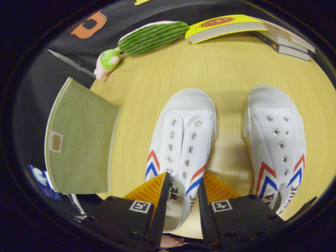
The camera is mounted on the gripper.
**Of the spot at <179, 86> and the spot at <112, 113>, which one is farther from the camera?**
the spot at <112, 113>

**how about the round wooden table @ <226, 70>, is it farther than 0.1m from the camera
Yes or no?**
yes

**How far is the spot at <232, 91> from where the picture was taken, in m? A rough figure will do.**
approximately 0.16m

**Depth to the spot at <89, 109>, please. Give it in m. A rough figure will do.**
approximately 0.21m

